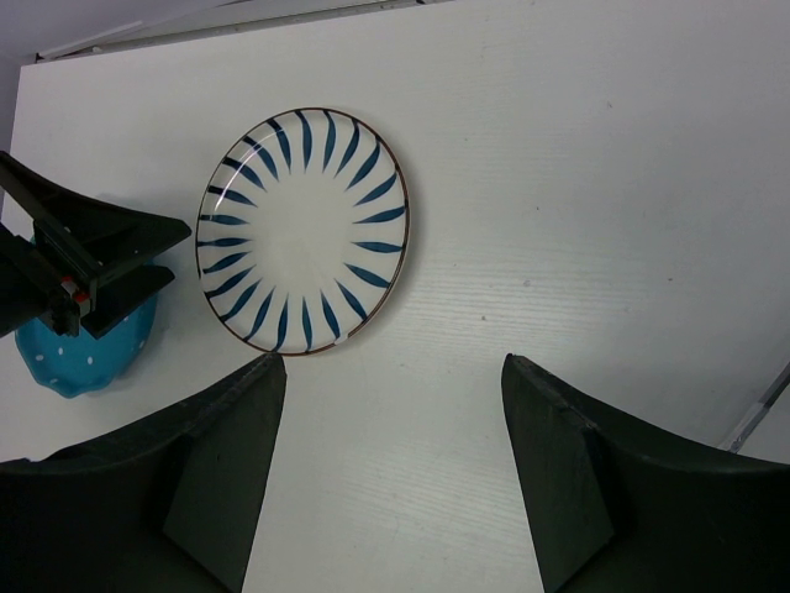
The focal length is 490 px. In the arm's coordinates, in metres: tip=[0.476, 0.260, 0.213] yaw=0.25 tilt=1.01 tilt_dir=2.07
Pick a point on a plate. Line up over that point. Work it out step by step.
Plate: at (303, 234)
Where the gripper would land: (506, 354)
Offset right in the image ≈ -0.161 m
Offset up in the image ≈ 0.099 m
Image right, in the arm's axes = (cos(yaw), sin(yaw)) = (cos(0.25), sin(0.25)) = (0.969, 0.247)
Image up, in the arm's axes = (-sin(yaw), cos(yaw)) = (-0.247, 0.969)
Move = offset right × image right + offset up × image up = -0.161 × (0.969, 0.247) + 0.099 × (-0.247, 0.969) = (-0.180, 0.056) m
Target = tip + move = (0.476, 0.260) + (-0.180, 0.056) = (0.296, 0.316) m
Distance to move = √((-0.180)² + 0.056²) = 0.189 m
Lined up before the move (within 0.02 m)? 0.189 ≥ 0.02, so no
